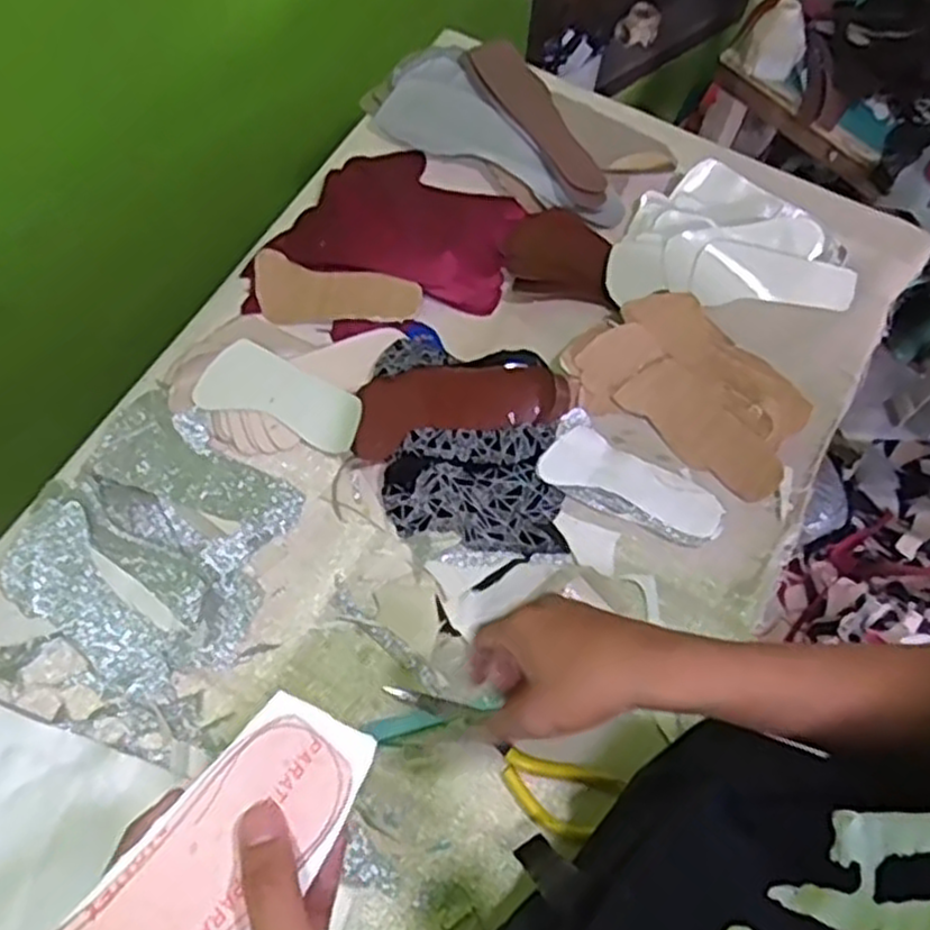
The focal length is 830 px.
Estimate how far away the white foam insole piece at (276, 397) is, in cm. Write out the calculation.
Endpoints: (205, 368), (359, 422)
True span: about 15.1 cm
Span in the image = sqrt((359 - 205)^2 + (422 - 368)^2) = 163 px
Depth = focal length * true span / span in the image = 830 * 15.1 / 163 = 76.9 cm
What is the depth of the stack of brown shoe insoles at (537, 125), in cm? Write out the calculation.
Endpoints: (480, 44), (604, 201)
True span: about 22.1 cm
Span in the image = sqrt((604 - 480)^2 + (201 - 44)^2) = 200 px
Depth = focal length * true span / span in the image = 830 * 22.1 / 200 = 91.7 cm
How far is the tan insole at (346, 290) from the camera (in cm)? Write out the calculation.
Endpoints: (253, 273), (418, 311)
True span: about 17.1 cm
Span in the image = sqrt((418 - 253)^2 + (311 - 273)^2) = 169 px
Depth = focal length * true span / span in the image = 830 * 17.1 / 169 = 84.0 cm
